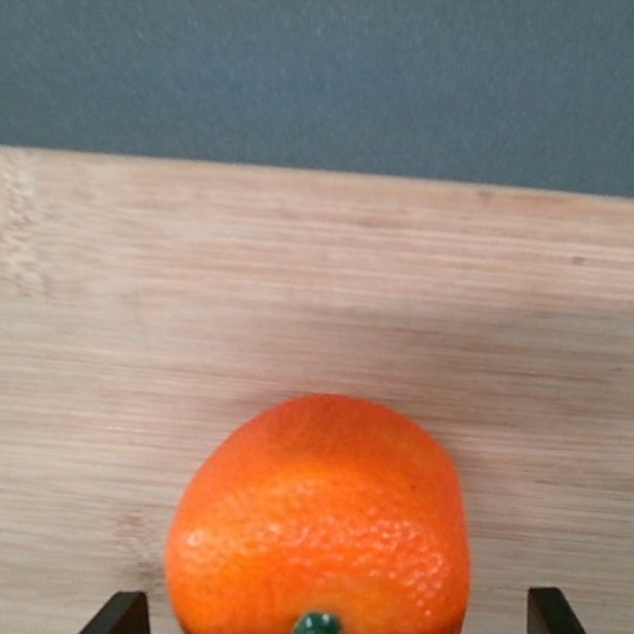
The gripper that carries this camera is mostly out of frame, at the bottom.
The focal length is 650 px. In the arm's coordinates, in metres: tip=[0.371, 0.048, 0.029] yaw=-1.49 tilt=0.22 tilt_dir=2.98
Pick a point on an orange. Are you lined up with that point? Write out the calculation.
Orange: pixel (319, 551)
Where the gripper would land: (341, 631)
Offset right in the picture ≈ 0.001 m
Offset up in the picture ≈ 0.043 m
Picture right, in the arm's axes = (cos(yaw), sin(yaw)) = (cos(-1.49), sin(-1.49)) = (0.081, -0.997)
Picture up, in the arm's axes = (-sin(yaw), cos(yaw)) = (0.997, 0.081)
Move = offset right · picture right + offset up · picture up = 0.001 · (0.081, -0.997) + 0.043 · (0.997, 0.081) = (0.043, 0.002) m
Target = tip + move = (0.371, 0.048) + (0.043, 0.002) = (0.414, 0.050) m
Length of the move = √(0.043² + 0.002²) = 0.043 m
Lined up (within 0.02 m)? 0.043 ≥ 0.02, so no
